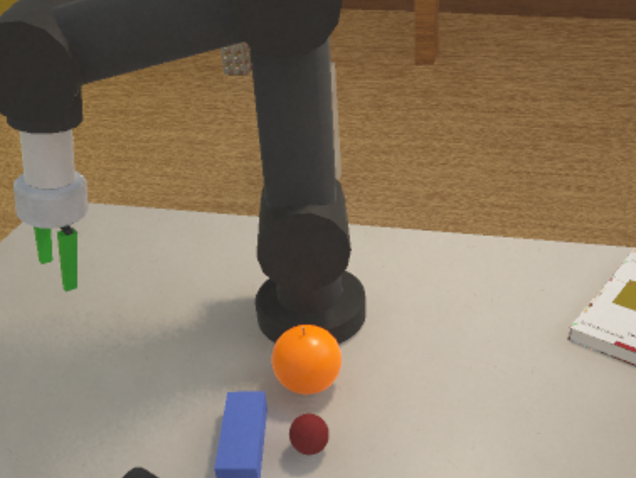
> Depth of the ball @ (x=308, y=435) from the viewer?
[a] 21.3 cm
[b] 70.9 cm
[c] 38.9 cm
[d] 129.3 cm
[b]
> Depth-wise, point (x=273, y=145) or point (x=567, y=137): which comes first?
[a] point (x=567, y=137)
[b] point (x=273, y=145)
[b]
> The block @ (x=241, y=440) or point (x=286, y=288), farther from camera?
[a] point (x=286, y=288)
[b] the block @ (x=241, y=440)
[a]
